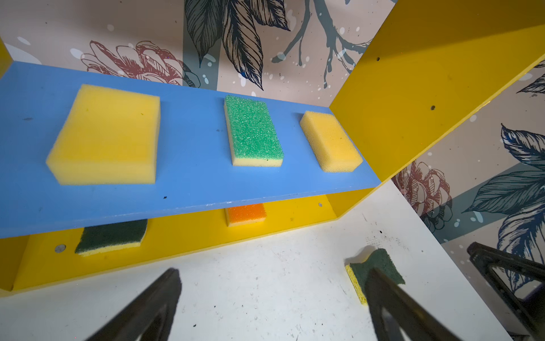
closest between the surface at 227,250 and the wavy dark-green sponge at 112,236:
wavy dark-green sponge at 112,236
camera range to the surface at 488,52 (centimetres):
23
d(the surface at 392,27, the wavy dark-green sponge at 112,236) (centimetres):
51
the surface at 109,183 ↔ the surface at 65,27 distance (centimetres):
38
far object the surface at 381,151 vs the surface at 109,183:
surface at 381,151
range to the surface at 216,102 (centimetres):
31
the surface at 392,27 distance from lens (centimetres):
32
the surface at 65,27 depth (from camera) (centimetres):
35
